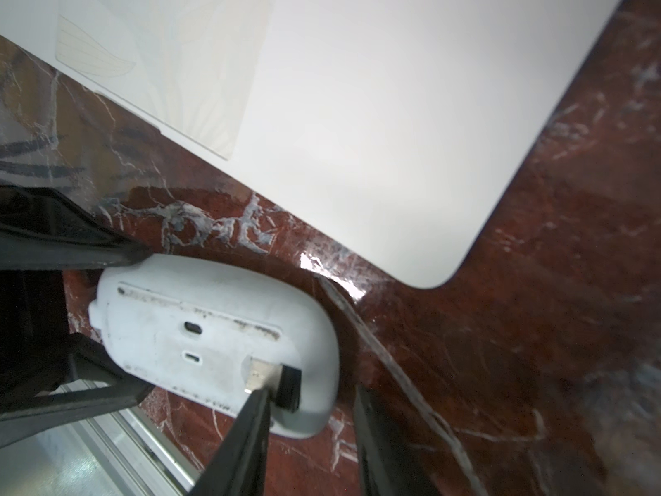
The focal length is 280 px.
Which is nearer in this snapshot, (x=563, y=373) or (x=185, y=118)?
(x=563, y=373)

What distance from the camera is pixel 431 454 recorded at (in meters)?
0.100

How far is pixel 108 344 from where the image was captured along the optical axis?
11.4 centimetres

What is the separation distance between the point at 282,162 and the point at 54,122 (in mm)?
183

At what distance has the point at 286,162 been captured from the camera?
95 millimetres

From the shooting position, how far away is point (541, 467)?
0.087 meters

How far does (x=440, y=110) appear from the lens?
0.075m

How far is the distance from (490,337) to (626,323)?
3.0cm

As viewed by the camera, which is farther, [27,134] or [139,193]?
[27,134]

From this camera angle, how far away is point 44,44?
0.473 ft

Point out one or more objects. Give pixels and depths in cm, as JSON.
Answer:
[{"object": "white mouse", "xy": [201, 339], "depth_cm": 9.9}, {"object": "wireless mouse receiver", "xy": [273, 380], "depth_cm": 9.2}]

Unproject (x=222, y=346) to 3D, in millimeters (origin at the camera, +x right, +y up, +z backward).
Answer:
(-39, -33, -96)

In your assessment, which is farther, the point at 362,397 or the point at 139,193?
the point at 139,193

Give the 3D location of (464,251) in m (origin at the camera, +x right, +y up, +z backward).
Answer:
(0.035, -0.001, -0.077)

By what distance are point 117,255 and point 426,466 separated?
0.442ft

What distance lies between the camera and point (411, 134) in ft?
0.257

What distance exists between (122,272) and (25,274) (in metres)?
0.072

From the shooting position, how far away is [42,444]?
0.240m
